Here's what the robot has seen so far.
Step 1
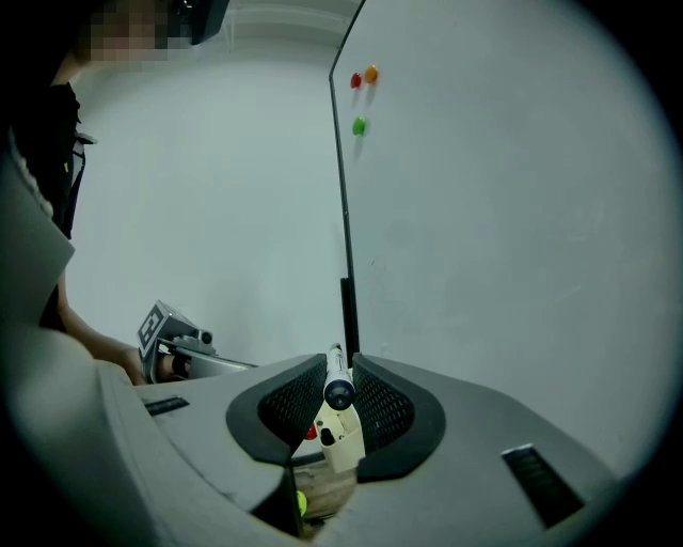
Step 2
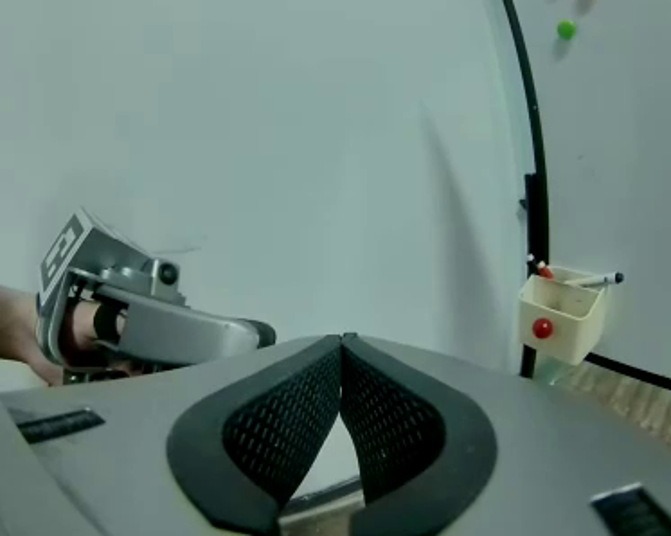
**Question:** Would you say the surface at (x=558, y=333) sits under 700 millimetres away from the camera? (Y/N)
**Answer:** Y

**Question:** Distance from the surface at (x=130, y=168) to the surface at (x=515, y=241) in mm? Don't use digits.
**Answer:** one thousand three hundred fifty-seven millimetres

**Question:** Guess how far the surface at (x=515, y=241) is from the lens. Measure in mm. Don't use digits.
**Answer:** one thousand forty-three millimetres

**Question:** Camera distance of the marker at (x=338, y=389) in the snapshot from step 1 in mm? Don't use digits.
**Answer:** eighty-three millimetres

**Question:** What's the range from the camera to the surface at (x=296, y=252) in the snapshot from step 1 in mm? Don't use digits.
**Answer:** six hundred sixty-three millimetres

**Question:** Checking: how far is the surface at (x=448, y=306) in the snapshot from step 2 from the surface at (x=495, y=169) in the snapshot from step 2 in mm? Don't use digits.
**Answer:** five hundred fifty-nine millimetres

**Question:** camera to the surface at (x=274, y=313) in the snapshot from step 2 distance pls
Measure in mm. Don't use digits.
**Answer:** seven hundred nine millimetres

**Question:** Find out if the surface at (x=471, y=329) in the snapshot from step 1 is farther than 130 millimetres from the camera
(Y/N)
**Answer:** N

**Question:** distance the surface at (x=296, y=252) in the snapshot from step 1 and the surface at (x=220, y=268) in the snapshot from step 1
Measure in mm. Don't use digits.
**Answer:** three hundred seventeen millimetres

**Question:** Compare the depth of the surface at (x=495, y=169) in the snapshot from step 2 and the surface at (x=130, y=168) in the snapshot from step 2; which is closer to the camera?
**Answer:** the surface at (x=130, y=168) in the snapshot from step 2

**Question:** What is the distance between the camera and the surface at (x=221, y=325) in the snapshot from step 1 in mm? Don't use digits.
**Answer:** five hundred forty millimetres

